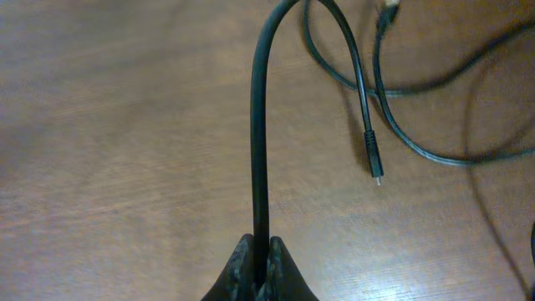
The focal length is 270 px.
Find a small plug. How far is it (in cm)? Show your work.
Location: (372, 149)
Opposite edges: (368, 131), (379, 184)
Size in the image = √((379 − 368)² + (184 − 131)²) = 54 px
Actual size ≈ 4.9 cm
Distance = focal length × actual size ÷ size in the image = 270 × 4.9 ÷ 54 = 24.5 cm
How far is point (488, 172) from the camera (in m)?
0.239
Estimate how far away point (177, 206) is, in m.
0.244
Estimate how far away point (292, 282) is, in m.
0.062
